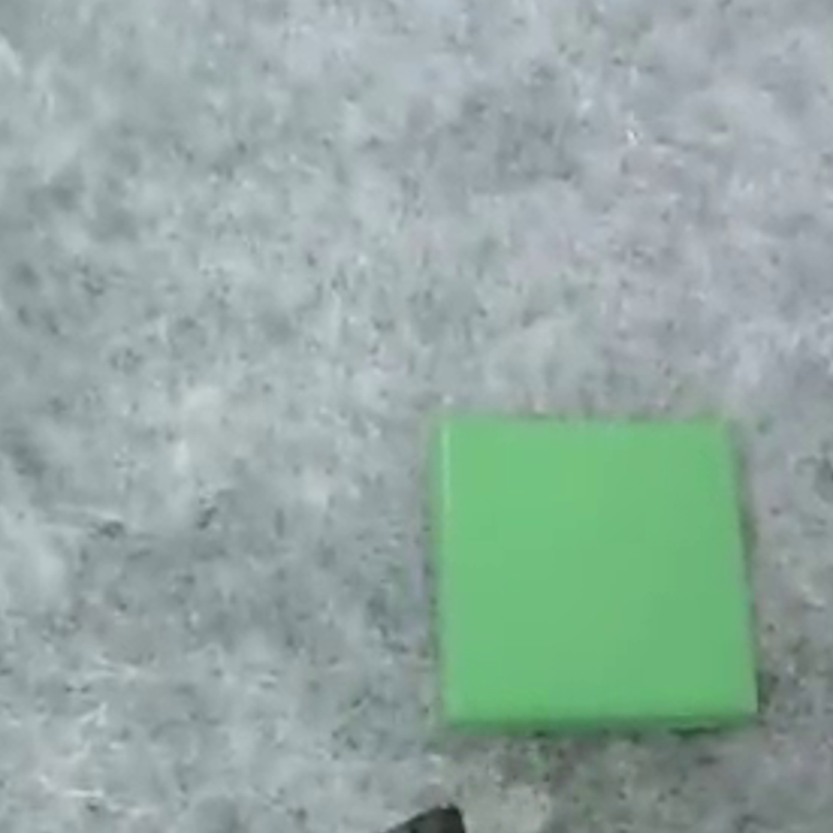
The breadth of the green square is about 37mm.
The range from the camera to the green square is 158mm.
